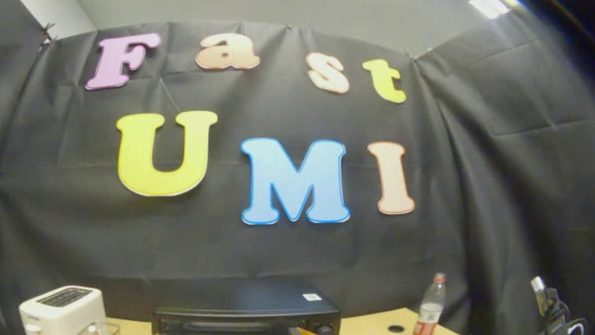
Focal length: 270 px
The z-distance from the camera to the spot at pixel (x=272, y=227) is 845 millimeters.
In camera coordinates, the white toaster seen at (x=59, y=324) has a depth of 267 millimeters.
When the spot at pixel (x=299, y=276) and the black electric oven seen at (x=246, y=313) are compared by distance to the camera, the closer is the black electric oven seen at (x=246, y=313).
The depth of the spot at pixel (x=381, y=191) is 1012 millimeters.
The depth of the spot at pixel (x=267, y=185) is 874 millimeters.
